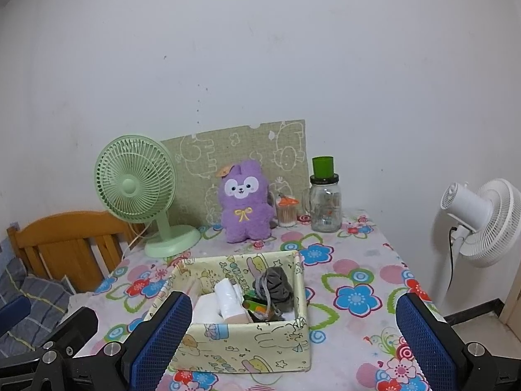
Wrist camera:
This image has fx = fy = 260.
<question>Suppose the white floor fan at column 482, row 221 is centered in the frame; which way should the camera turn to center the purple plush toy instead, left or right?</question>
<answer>left</answer>
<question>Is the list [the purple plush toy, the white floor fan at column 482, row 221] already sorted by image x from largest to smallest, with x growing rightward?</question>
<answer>no</answer>
